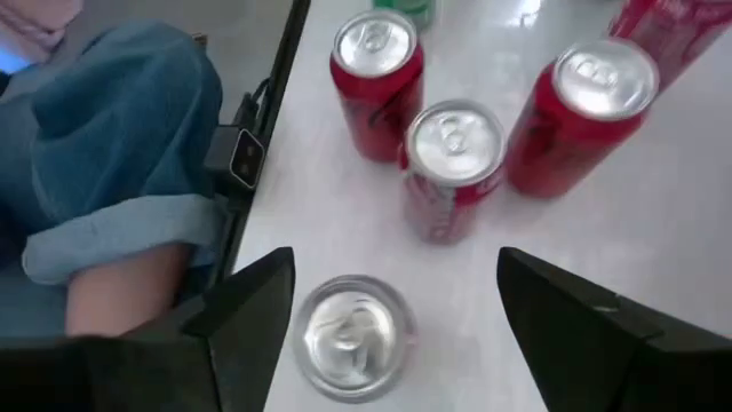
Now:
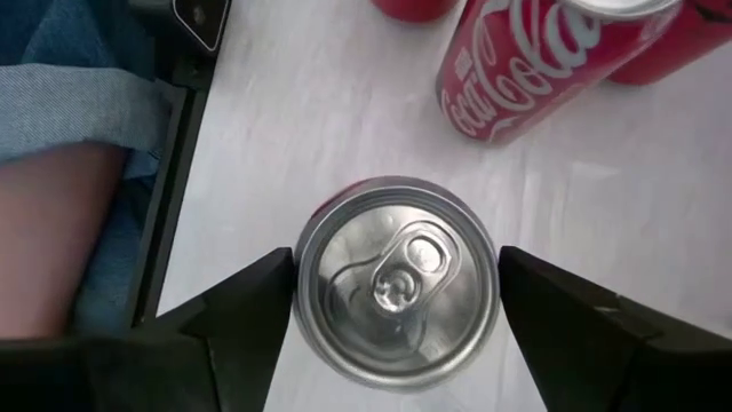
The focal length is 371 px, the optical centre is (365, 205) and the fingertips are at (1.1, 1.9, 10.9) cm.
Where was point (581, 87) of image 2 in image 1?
[468, 215]
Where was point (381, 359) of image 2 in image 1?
[341, 380]
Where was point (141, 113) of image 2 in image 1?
[207, 222]
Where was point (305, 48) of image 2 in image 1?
[315, 182]
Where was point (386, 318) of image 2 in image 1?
[343, 354]
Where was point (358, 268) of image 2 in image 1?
[327, 326]
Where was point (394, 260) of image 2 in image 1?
[346, 322]
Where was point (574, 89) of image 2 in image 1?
[463, 216]
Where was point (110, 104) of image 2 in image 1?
[188, 216]
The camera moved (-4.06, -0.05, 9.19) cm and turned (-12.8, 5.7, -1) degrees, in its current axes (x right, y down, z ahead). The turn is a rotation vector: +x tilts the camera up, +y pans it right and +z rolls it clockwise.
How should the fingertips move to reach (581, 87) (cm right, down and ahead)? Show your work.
Same point in image 1: (468, 215)
Lens distortion: small
With the camera's turn undone = (468, 215) rotated by (12.8, -5.7, 1) degrees = (431, 133)
Parallax in x = 431 - 581 = -150 px
Pixels from centre = 431 - 365 = 66 px
Depth = (focal length * move right - pixels from centre * move ahead) / parallax = (371 * (-4.06) - 66 * 9.19) / (-150) = (-1506.26 - 606.54) / (-150) = -2112.8 / (-150) = 14.1 cm
Right of the camera = (x - centre x) * depth / focal length = (581 - 365) * 14.1 / 371 = 8.2 cm
Down from the camera = (y - centre y) * depth / focal length = (87 - 205) * 14.1 / 371 = -4.5 cm
From the fingertips = (right, down, depth) - fingertips = (8.2, -4.5, 14.1) - (1.1, 1.9, 10.9) = (7.1, -6.4, 3.2) cm
Would closing now pinch that exact spot? no
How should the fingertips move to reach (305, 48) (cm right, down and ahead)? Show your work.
Same point in image 1: (315, 182)
Lens distortion: small
With the camera's turn undone = (315, 182) rotated by (12.8, -5.7, 1) degrees = (275, 94)
Parallax in y = 94 - 48 = 46 px
Pixels from centre = 94 - 205 = -111 px
Depth = (focal length * move down - pixels from centre * move ahead) / parallax = (371 * (-0.05) - (-111) * 9.19) / 46 = (-18.55 - (-1020.09)) / 46 = 1001.54 / 46 = 21.8 cm
Right of the camera = (x - centre x) * depth / focal length = (305 - 365) * 21.8 / 371 = -3.5 cm
Down from the camera = (y - centre y) * depth / focal length = (48 - 205) * 21.8 / 371 = -9.2 cm
From the fingertips = (right, down, depth) - fingertips = (-3.5, -9.2, 21.8) - (1.1, 1.9, 10.9) = (-4.6, -11.1, 10.9) cm
Would closing now pinch that exact spot? no
